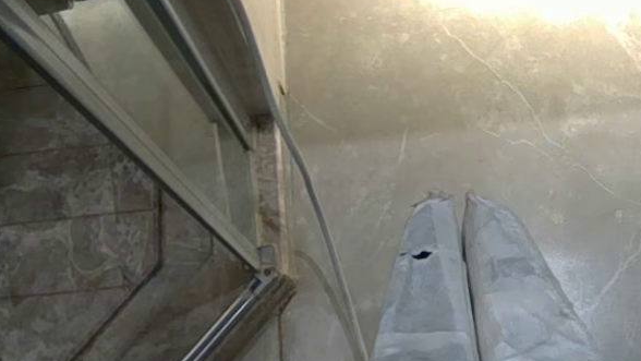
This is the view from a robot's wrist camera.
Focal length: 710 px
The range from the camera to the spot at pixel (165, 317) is 22.9 in.
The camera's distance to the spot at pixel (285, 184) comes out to 24.7 in.
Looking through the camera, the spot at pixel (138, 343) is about 22.7 in away.
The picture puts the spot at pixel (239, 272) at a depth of 23.0 in.
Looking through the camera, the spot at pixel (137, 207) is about 24.8 in away.
